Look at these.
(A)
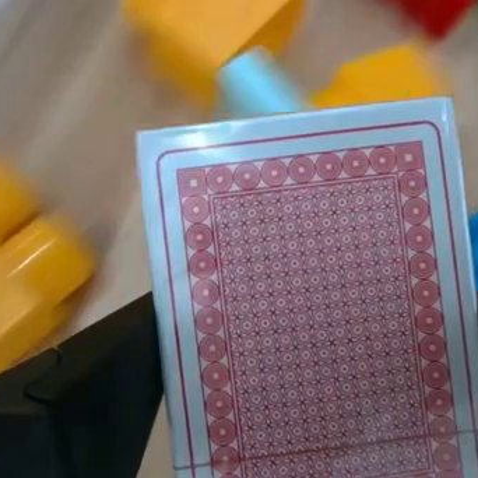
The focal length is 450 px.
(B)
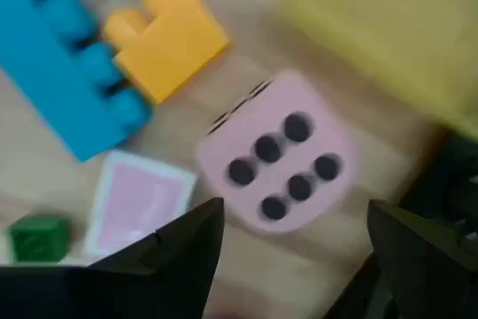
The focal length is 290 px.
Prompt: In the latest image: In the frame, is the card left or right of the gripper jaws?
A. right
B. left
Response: B. left

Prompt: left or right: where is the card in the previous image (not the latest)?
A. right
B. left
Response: A. right

